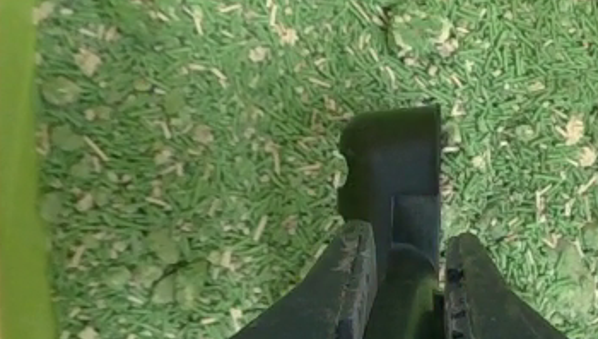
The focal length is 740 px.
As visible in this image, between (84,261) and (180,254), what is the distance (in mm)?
31

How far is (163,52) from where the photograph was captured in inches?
10.37

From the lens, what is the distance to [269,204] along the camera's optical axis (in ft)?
0.870

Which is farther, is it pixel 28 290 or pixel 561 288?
pixel 561 288

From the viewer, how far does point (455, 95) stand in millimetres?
278

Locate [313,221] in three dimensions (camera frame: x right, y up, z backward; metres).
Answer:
(0.006, -0.018, -0.265)

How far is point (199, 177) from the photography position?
264 millimetres

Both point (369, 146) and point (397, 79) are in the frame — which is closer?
point (369, 146)

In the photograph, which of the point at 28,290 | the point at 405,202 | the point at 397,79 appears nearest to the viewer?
the point at 405,202

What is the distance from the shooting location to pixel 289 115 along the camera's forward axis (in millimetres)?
268

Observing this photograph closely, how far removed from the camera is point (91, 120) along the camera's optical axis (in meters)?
0.260

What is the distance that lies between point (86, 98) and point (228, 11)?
0.056 m

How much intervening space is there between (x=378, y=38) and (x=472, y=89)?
0.136 feet

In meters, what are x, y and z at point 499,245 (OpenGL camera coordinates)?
(0.078, -0.029, -0.277)

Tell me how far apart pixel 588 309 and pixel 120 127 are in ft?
0.617

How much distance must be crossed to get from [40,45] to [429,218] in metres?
0.155

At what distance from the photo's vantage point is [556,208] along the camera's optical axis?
0.281 metres

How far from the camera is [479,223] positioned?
0.277 metres

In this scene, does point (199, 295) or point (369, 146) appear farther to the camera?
point (199, 295)

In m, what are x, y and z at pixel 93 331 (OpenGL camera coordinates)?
(-0.068, -0.054, -0.263)

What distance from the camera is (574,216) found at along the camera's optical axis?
11.07 inches

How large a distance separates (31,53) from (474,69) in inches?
6.10

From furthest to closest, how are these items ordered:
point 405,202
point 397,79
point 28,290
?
point 397,79 → point 28,290 → point 405,202
